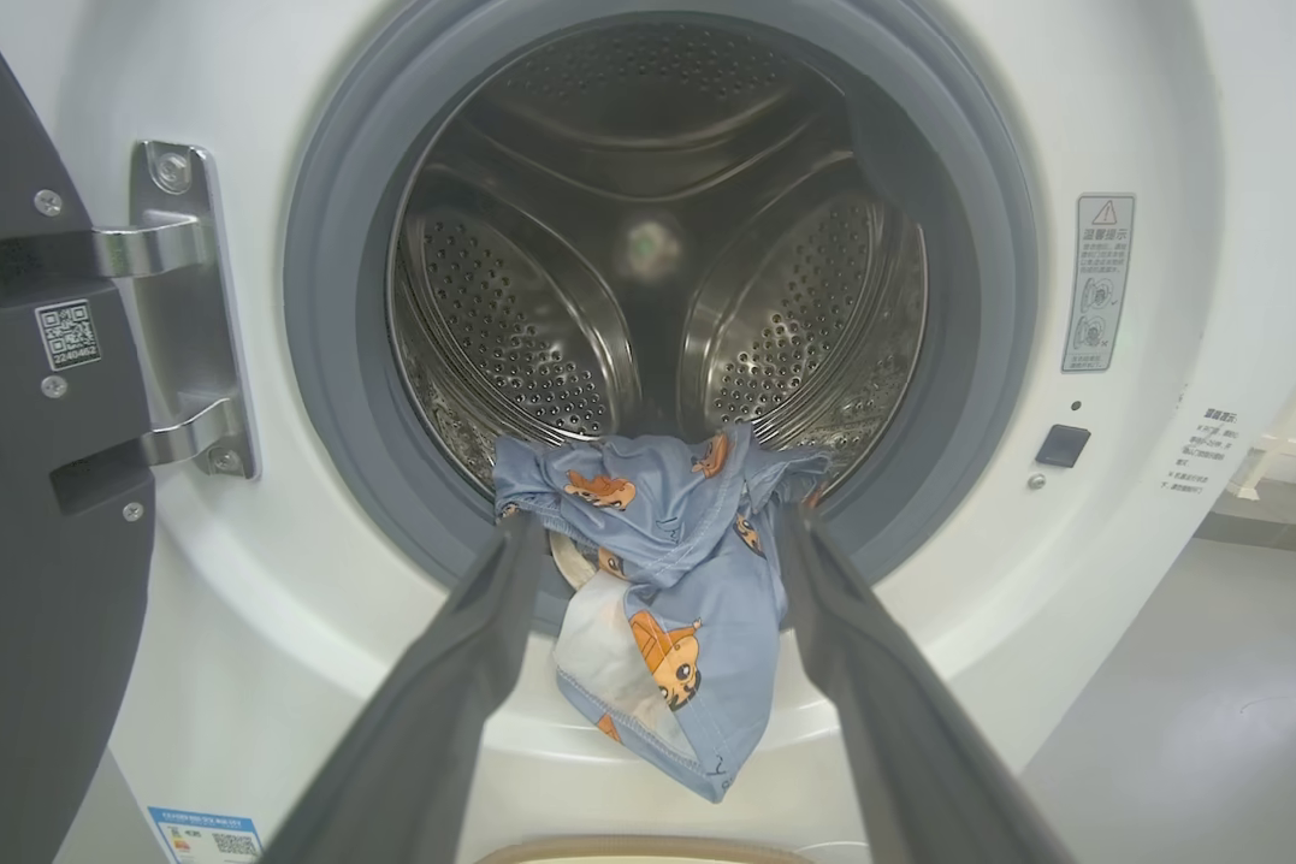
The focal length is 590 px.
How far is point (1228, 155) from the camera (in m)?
0.21
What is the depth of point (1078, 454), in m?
0.29
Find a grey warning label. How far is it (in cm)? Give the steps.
Location: (1096, 282)
Edge pixels: (1089, 372), (1107, 194)
Apparent span = √((1107 − 1089)² + (372 − 194)²) = 179 px
Actual span ≈ 8.1 cm
Depth = focal length × actual span / apparent span = 590 × 8.1 / 179 = 26.7 cm
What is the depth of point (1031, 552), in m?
0.32
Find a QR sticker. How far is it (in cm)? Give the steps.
Location: (66, 333)
Edge pixels: (60, 303), (76, 366)
Apparent span = √((76 − 60)² + (366 − 303)²) = 65 px
Actual span ≈ 2.0 cm
Depth = focal length × actual span / apparent span = 590 × 2.0 / 65 = 18.2 cm
